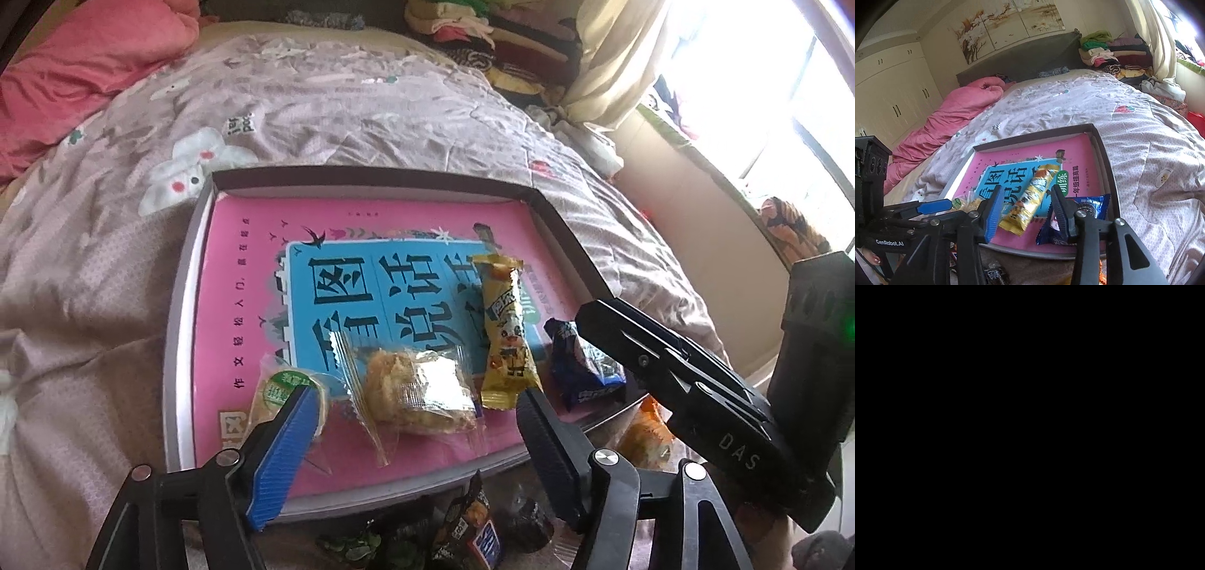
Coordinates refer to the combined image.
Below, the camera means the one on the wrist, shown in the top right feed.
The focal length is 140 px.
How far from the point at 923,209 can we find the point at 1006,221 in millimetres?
131

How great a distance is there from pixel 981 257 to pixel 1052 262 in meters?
0.10

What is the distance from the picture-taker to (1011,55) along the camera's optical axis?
5.422 feet

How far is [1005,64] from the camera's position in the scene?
5.659ft

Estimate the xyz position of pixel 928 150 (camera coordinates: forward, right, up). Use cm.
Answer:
(60.0, -55.9, 1.4)

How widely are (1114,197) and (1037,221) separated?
0.10m

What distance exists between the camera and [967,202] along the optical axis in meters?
0.20

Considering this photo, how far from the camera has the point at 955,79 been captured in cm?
207.7

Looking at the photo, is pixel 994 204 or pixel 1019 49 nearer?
pixel 994 204

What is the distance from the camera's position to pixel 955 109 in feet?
2.19

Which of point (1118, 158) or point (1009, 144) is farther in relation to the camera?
point (1009, 144)

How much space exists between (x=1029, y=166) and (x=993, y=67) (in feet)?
7.07

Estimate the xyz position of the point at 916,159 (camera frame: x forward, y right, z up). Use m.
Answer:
(0.562, -0.632, -0.034)

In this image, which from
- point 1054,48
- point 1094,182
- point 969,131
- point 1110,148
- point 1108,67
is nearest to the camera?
point 1094,182

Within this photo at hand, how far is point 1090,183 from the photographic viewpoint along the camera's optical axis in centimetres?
17.5

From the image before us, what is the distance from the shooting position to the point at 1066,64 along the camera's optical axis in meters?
1.51

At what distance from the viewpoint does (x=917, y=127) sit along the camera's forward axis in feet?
5.84
